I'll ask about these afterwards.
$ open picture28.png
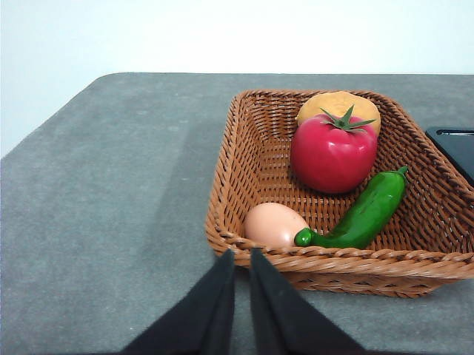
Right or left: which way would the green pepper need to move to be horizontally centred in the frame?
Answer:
Left
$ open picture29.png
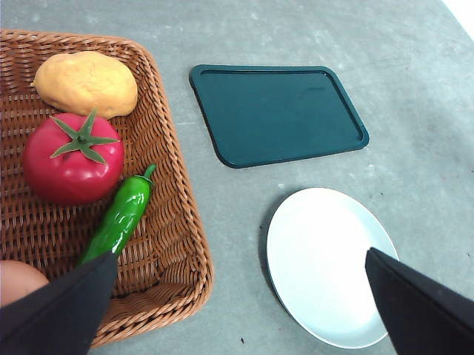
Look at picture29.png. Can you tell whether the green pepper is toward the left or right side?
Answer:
Left
